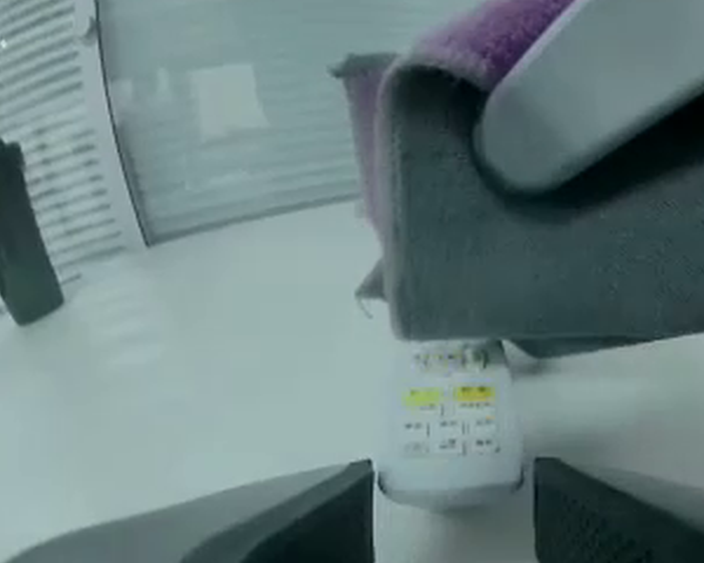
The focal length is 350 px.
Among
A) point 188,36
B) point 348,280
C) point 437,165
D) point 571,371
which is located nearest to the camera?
point 437,165

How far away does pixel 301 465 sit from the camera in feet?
0.448

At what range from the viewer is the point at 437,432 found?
81 mm

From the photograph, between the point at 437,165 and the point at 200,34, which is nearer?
the point at 437,165

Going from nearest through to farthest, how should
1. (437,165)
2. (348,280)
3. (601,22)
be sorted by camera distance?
(601,22)
(437,165)
(348,280)

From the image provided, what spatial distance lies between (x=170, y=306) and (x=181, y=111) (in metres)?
0.331

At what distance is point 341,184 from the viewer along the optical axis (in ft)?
1.902

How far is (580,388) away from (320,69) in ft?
1.805

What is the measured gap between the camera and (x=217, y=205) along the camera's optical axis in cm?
55.2

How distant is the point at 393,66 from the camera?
0.088m

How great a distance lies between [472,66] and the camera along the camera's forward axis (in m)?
0.077

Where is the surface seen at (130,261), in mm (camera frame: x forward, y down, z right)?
(479, -29, -307)

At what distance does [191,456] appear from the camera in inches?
5.92

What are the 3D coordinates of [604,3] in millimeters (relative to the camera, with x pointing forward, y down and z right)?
(54, -64, 51)

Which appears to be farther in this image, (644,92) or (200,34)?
(200,34)

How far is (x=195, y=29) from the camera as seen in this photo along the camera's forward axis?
45.6cm

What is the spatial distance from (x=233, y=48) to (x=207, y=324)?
0.427 meters

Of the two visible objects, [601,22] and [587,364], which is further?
[587,364]

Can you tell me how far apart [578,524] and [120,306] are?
39.1 cm

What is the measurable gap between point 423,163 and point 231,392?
0.156 meters

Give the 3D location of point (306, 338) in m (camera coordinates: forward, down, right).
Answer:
(0.227, 0.036, -0.029)

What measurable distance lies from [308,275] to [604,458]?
266 mm

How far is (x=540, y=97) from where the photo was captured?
0.071 metres
